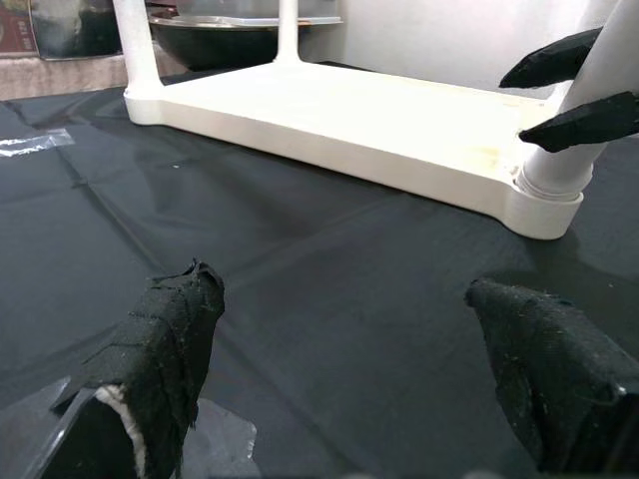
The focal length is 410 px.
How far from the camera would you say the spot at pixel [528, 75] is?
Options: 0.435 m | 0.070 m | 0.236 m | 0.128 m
0.236 m
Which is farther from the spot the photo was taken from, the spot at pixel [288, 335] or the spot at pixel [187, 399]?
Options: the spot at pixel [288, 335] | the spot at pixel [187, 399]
the spot at pixel [288, 335]
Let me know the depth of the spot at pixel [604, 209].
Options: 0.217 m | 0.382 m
0.382 m
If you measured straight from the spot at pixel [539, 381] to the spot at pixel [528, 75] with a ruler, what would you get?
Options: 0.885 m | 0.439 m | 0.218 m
0.218 m
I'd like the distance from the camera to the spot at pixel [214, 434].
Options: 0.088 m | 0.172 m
0.172 m
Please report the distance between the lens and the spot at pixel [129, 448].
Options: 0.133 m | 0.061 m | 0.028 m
0.061 m
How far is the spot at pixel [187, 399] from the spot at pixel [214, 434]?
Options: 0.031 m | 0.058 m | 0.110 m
0.110 m
